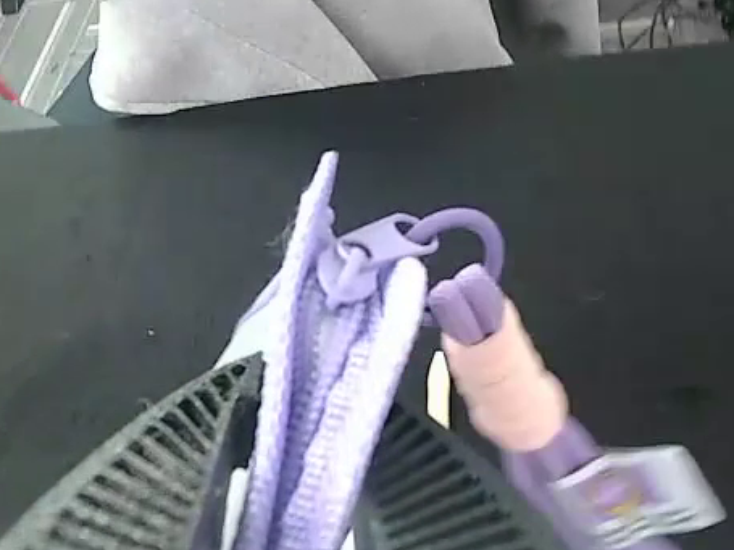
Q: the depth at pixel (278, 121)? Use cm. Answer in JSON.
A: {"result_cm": 49.7}
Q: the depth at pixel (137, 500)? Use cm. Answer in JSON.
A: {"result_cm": 9.3}
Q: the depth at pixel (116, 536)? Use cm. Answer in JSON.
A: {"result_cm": 8.7}
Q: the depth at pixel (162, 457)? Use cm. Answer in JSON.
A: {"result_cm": 10.0}
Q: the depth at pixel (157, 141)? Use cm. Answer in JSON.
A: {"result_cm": 52.3}
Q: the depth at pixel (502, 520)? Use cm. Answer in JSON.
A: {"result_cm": 9.1}
